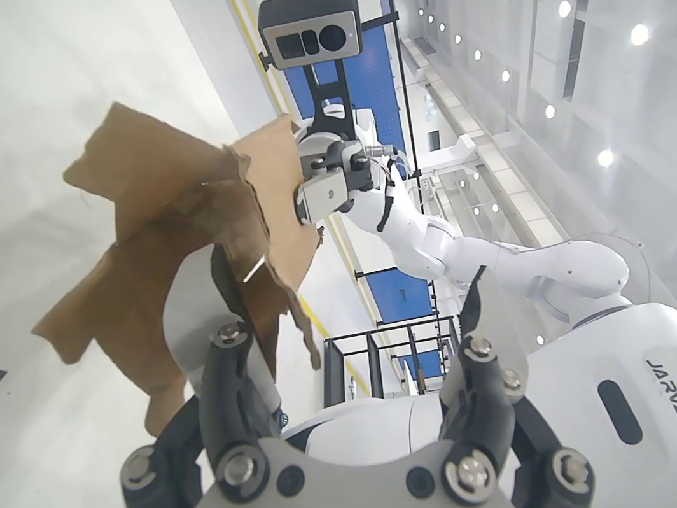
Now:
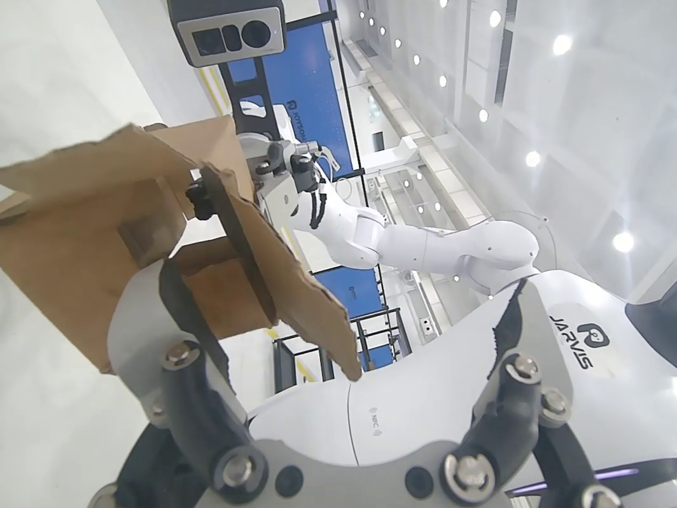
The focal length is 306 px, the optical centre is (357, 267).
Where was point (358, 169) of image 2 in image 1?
[415, 169]
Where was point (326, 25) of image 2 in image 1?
[388, 24]
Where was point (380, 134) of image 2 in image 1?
[436, 133]
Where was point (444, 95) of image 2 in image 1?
[507, 91]
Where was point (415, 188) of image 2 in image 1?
[471, 188]
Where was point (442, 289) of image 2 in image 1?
hidden
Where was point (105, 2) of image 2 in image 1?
[179, 15]
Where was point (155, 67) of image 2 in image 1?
[224, 76]
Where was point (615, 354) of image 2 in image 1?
out of view
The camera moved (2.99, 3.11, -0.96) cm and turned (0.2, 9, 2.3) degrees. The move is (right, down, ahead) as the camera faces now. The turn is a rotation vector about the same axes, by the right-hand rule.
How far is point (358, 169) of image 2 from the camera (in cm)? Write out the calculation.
Match in image 1: (415, 169)
Lens distortion: small
Corrected for the turn = (415, 169) rotated by (-0.2, -9, -2.3) degrees = (362, 170)
Shift in x = 362 - 358 = 4 px, too small to triangulate
Depth ≈ 332.7 cm
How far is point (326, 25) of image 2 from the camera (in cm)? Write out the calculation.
Match in image 1: (388, 24)
Lens distortion: too large to triangulate
Depth ≈ 239.5 cm
